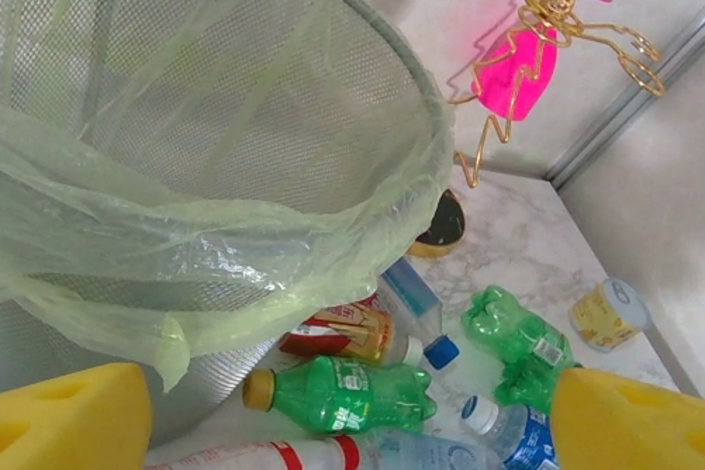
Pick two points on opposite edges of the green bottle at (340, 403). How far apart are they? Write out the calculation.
Real size ~ 5.7 cm
Edge pixels: (340, 358), (340, 432)
Size in pixels = 432 - 358 = 74 px
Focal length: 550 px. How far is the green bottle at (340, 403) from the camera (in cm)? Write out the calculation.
Distance from the camera = focal length * real size / size in pixels = 550 * 5.7 / 74 = 42.4 cm
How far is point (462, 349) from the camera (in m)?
0.60
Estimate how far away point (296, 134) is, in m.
0.40
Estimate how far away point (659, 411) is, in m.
0.07
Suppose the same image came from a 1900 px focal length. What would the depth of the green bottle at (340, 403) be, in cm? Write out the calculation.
Distance from the camera = focal length * real size / size in pixels = 1900 * 5.7 / 74 = 146.4 cm
